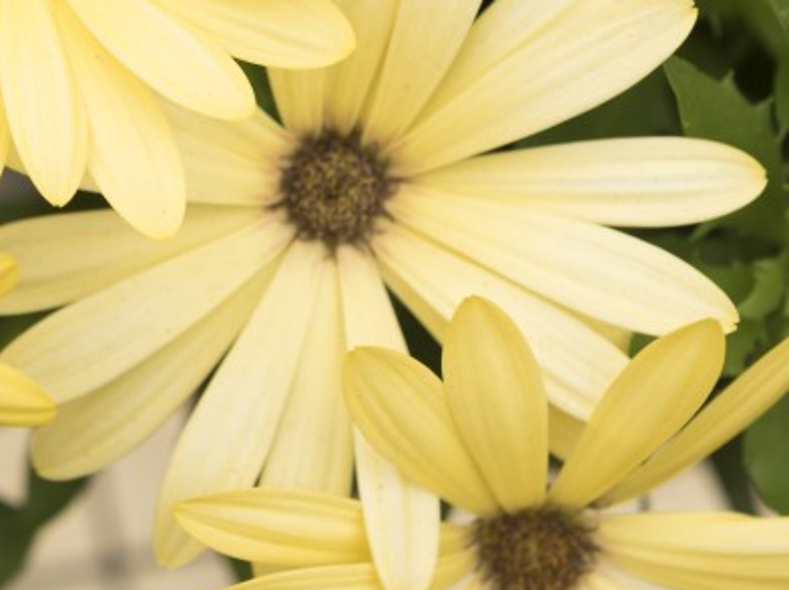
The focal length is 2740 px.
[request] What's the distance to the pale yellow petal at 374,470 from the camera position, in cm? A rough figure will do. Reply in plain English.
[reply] The pale yellow petal at 374,470 lies at roughly 22 cm from the camera.
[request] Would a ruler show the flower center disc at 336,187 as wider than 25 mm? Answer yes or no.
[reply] no
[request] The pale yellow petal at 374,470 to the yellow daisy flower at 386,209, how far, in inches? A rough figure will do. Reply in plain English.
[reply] distance from the pale yellow petal at 374,470 to the yellow daisy flower at 386,209 is roughly 1 in
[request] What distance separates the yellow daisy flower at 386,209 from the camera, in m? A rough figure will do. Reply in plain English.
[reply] From where the picture was taken, the yellow daisy flower at 386,209 is about 0.24 m away.
